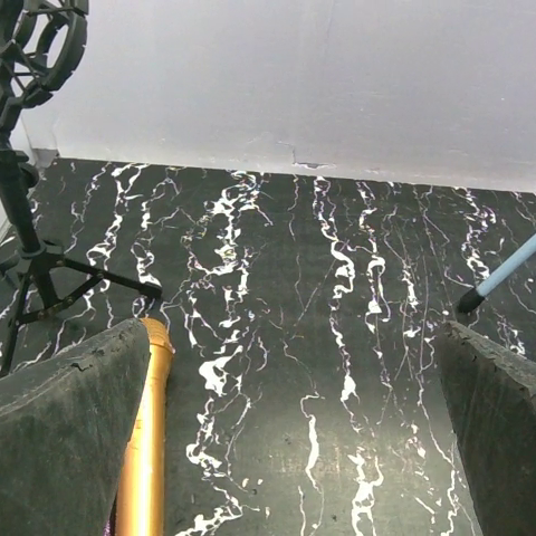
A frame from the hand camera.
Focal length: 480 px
Suppose someone at the camera is told the black mic mount @ 30,72 is rightward of the gold microphone @ 139,516. Were they told the truth?
Answer:
no
If something is placed just left of the black mic mount @ 30,72 in the picture, is it on the side of the black mic mount @ 30,72 that faces the gold microphone @ 139,516?
Answer:
no
